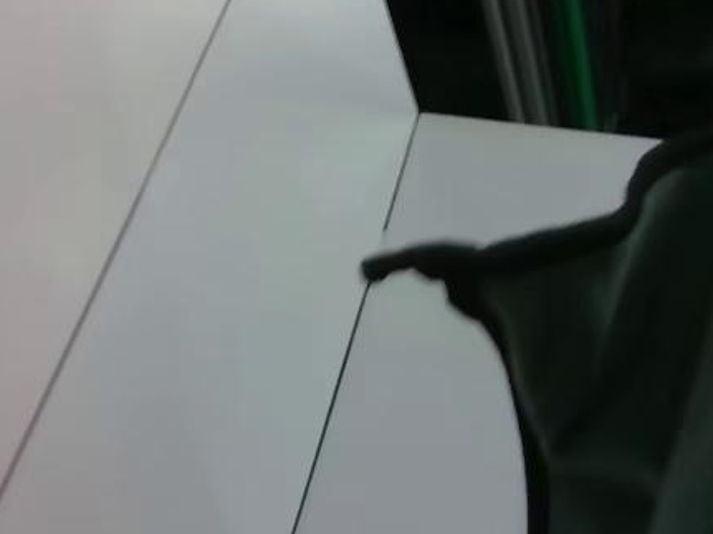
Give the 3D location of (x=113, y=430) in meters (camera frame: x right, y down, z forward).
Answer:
(-0.155, 0.105, 0.652)

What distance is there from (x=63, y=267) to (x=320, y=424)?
41.6 centimetres

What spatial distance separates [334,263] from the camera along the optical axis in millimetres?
982

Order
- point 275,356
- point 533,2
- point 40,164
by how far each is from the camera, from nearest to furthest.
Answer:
1. point 40,164
2. point 275,356
3. point 533,2

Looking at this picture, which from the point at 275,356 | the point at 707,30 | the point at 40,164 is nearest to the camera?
the point at 40,164

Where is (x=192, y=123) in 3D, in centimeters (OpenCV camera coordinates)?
(-11.6, -10.2, 73.1)

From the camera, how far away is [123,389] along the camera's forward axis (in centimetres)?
66.0

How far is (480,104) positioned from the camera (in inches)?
123.39

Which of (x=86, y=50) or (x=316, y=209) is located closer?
(x=86, y=50)

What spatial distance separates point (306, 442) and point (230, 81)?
1.137 feet

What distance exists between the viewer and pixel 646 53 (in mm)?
3120

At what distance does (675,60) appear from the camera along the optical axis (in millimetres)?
3079

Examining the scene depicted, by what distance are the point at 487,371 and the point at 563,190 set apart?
9.75 inches

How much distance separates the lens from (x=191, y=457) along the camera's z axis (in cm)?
74.6

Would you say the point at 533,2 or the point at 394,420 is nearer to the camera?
the point at 394,420

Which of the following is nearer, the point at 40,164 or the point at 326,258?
the point at 40,164

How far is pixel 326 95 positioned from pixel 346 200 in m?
0.11

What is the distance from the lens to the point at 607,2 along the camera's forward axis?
285.0 centimetres

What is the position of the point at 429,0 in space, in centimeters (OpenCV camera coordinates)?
(20.9, -75.9, 290.2)

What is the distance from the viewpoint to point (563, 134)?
45.79 inches

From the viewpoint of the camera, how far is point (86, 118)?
620 mm

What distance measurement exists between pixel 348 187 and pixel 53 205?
1.467 ft

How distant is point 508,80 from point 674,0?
72.2cm
